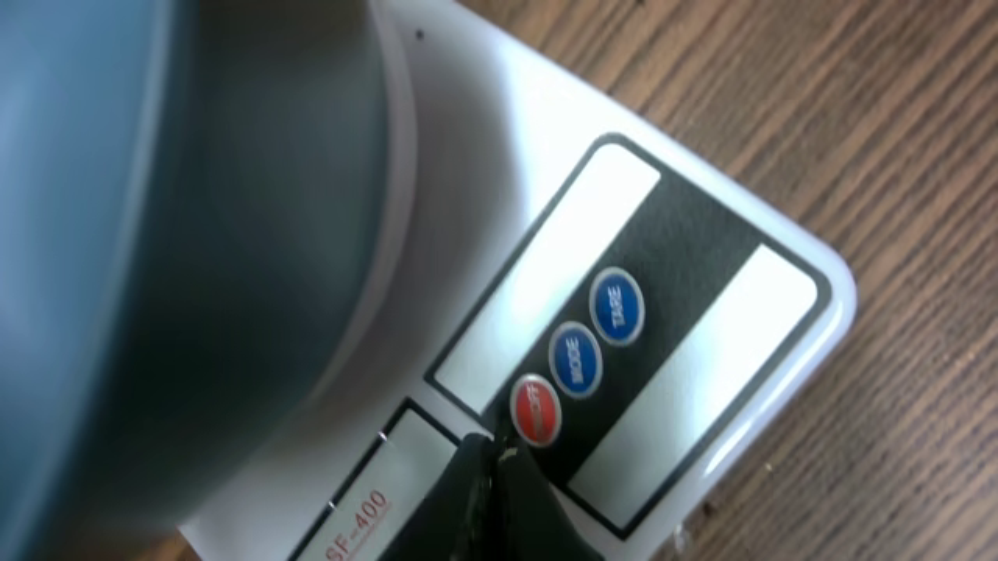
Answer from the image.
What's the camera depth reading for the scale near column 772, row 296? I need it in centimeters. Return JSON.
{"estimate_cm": 10.0}
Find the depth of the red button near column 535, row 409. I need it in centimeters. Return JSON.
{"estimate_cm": 11.0}
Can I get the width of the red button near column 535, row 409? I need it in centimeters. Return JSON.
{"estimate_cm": 1.1}
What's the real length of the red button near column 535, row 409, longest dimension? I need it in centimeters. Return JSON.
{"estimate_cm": 1.6}
